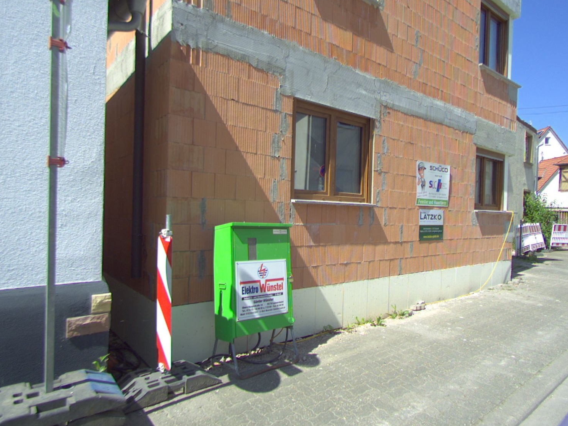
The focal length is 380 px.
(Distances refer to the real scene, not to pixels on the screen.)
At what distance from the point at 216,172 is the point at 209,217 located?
0.45 meters

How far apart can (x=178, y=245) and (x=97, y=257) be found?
2.67 ft

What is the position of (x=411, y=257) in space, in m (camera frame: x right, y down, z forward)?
(2.02, 0.68, 6.01)

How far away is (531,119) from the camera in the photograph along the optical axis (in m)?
17.5

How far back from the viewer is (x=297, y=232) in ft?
15.0

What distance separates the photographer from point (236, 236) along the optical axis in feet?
11.2

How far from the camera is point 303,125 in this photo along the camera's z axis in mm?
4769

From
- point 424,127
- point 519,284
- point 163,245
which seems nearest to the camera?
point 163,245

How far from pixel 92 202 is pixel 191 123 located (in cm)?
132

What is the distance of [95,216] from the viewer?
2.77 metres

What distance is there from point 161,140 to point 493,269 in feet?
23.8

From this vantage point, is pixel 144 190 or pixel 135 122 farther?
pixel 135 122

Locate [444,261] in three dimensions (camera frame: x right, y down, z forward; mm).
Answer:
(2804, 818, 6627)

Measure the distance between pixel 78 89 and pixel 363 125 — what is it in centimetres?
372

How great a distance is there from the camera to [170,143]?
3.60m

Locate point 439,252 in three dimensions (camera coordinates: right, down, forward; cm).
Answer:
(269, 66, 653)

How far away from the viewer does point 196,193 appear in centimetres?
377

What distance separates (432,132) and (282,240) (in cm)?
352

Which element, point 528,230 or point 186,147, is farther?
point 528,230

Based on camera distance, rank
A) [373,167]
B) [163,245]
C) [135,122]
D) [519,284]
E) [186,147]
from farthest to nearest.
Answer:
[519,284] > [373,167] > [135,122] > [186,147] > [163,245]

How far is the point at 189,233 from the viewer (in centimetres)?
373

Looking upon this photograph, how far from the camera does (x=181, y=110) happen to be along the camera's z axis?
11.9ft

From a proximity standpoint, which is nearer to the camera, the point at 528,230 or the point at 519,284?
the point at 519,284
